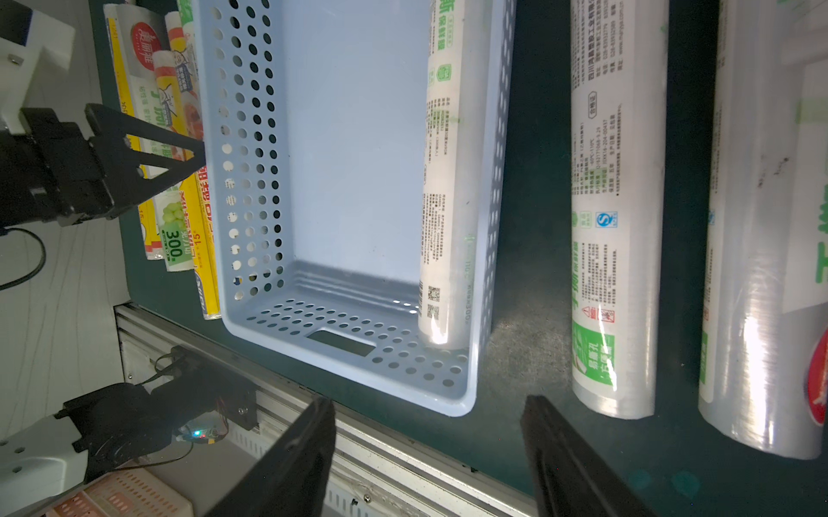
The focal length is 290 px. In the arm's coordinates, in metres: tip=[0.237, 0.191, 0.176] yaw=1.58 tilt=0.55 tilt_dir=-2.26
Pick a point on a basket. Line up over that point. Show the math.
Basket: at (312, 72)
Going straight down, the gripper lands at: (514, 294)
Offset right in the picture ≈ -0.200 m
Offset up in the picture ≈ 0.194 m
Picture right, in the arm's axes = (cos(yaw), sin(yaw)) = (cos(1.58), sin(1.58)) = (-0.009, 1.000)
Picture up, in the arm's axes = (-sin(yaw), cos(yaw)) = (-1.000, -0.009)
Move = offset right × picture right + offset up × picture up = -0.200 × (-0.009, 1.000) + 0.194 × (-1.000, -0.009) = (-0.192, -0.202) m
Goal = tip + move = (0.237, 0.191) + (-0.192, -0.202) = (0.045, -0.011) m
Distance to move = √((-0.192)² + (-0.202)²) = 0.279 m
Lined up before the move (within 0.02 m)? 0.279 ≥ 0.02, so no
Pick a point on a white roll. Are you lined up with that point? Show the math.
White roll: at (619, 31)
Going straight down, the gripper lands at: (514, 294)
Offset right in the picture ≈ 0.055 m
Offset up in the picture ≈ 0.153 m
Picture right, in the arm's axes = (cos(yaw), sin(yaw)) = (cos(1.58), sin(1.58)) = (-0.009, 1.000)
Picture up, in the arm's axes = (-sin(yaw), cos(yaw)) = (-1.000, -0.009)
Move = offset right × picture right + offset up × picture up = 0.055 × (-0.009, 1.000) + 0.153 × (-1.000, -0.009) = (-0.153, 0.054) m
Goal = tip + move = (0.237, 0.191) + (-0.153, 0.054) = (0.084, 0.245) m
Distance to move = √((-0.153)² + 0.054²) = 0.162 m
Lined up (within 0.02 m)? 0.162 ≥ 0.02, so no
